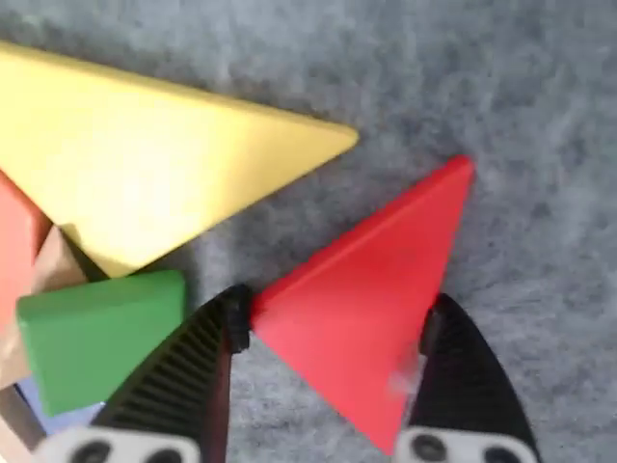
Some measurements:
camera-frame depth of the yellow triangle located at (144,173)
Approximately 3.7 in

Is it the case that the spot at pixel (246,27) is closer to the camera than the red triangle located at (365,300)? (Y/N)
Y

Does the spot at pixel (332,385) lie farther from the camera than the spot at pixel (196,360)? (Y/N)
Y

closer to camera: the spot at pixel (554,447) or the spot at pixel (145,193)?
The spot at pixel (145,193)

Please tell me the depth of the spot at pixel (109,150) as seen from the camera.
Approximately 3.6 in

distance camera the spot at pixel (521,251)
Approximately 4.3 in

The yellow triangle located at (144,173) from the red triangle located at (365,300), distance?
Approximately 2.4 in

